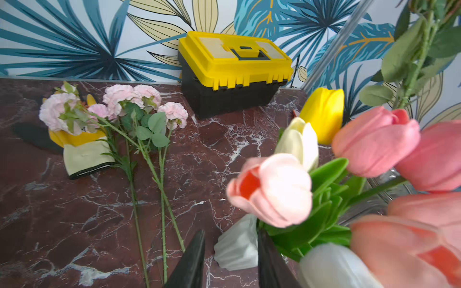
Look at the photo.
the pink rose @ (269, 190) width: 37 mm
the white vase @ (236, 247) depth: 221 mm
farther item, the thin green stem @ (399, 180) vs the yellow glove: the yellow glove
